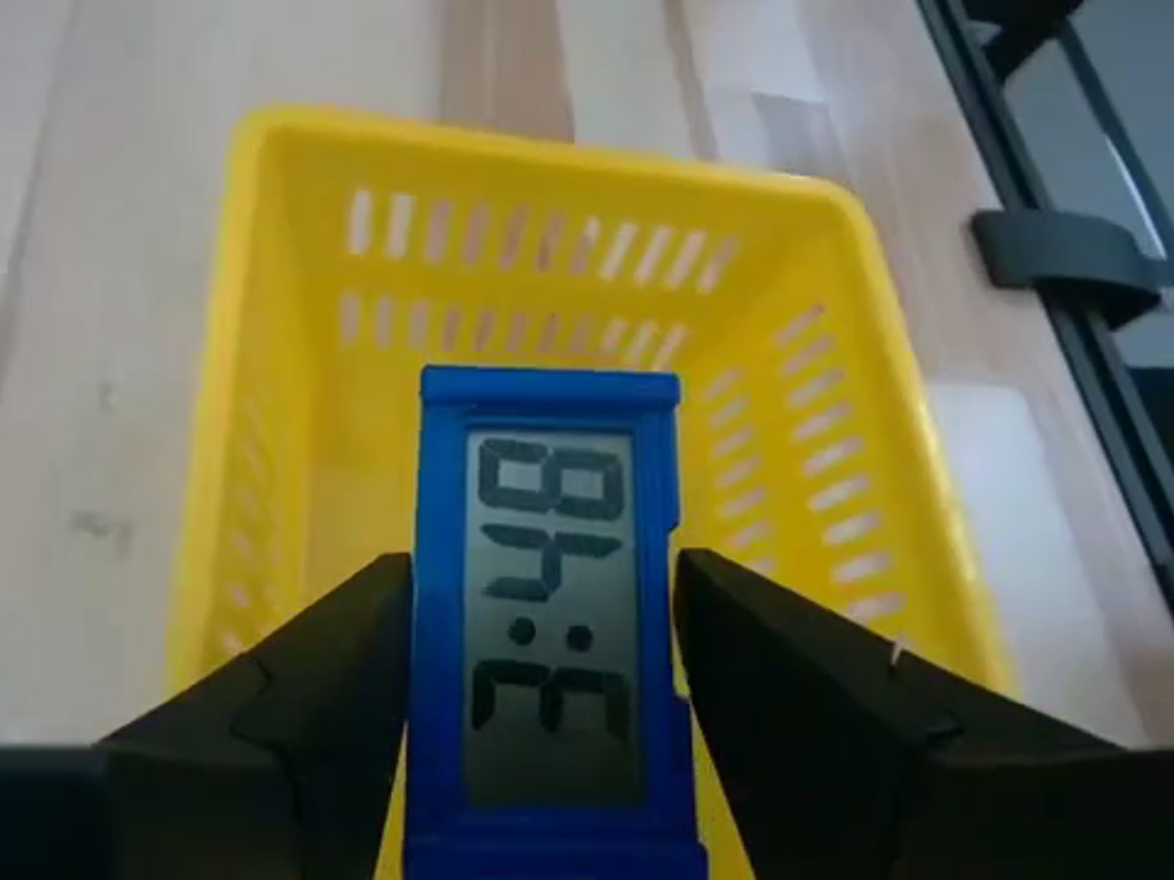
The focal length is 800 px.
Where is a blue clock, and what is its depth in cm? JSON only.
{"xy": [551, 612], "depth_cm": 9.6}
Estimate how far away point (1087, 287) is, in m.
0.232
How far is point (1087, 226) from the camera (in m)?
0.240
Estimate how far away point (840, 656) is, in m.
0.073
